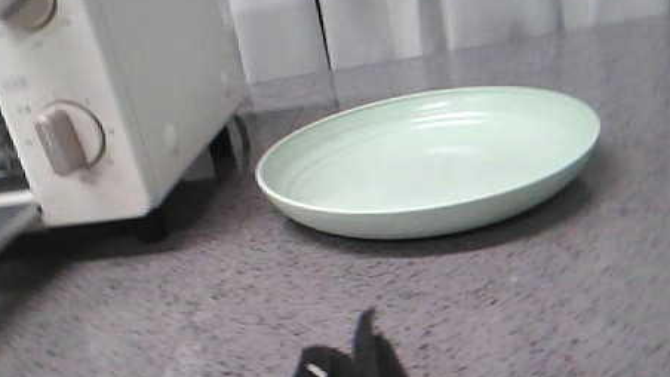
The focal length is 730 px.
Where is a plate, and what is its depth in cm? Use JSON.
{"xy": [433, 164], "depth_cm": 45.2}
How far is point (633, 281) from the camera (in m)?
0.305
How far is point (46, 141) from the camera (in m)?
0.363
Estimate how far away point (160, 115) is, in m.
0.416
